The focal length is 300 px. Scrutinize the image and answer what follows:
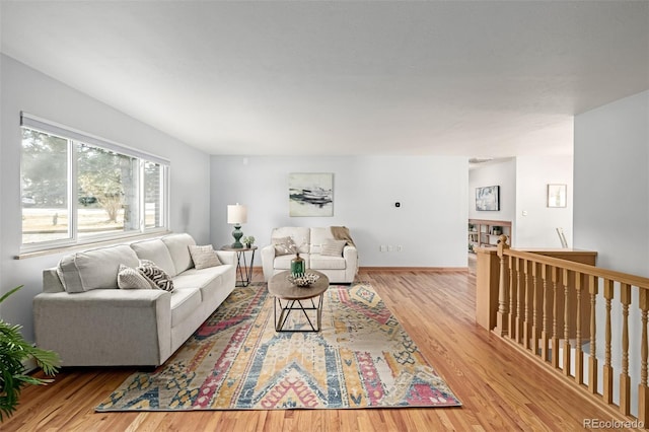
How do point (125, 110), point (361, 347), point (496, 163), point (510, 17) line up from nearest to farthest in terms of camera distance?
1. point (510, 17)
2. point (361, 347)
3. point (125, 110)
4. point (496, 163)

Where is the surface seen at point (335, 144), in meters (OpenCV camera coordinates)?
(0.18, -1.20, 4.95)

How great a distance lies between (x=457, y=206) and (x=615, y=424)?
181 inches

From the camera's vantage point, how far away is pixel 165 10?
161cm

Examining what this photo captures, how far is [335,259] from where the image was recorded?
508 centimetres

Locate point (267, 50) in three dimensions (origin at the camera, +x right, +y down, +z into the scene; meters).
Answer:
(-0.39, -1.13, 2.01)

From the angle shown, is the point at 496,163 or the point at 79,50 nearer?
the point at 79,50

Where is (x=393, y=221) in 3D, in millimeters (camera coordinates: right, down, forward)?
(1439, 116, 6117)

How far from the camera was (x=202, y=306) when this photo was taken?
3123 millimetres

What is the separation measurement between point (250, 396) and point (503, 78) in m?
3.13

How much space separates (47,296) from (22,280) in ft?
0.82

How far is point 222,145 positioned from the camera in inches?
201

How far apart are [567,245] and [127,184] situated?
810cm

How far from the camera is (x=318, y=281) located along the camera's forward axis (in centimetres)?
335

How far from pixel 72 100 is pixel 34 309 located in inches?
73.5

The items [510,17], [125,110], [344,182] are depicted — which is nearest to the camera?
[510,17]

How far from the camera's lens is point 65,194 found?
280 cm

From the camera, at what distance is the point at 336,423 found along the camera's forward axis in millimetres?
1827

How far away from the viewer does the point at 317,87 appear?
2635mm

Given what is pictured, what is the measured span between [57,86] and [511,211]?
7.81 metres

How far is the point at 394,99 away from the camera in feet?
9.59

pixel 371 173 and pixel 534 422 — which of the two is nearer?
pixel 534 422

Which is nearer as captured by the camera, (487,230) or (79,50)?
(79,50)
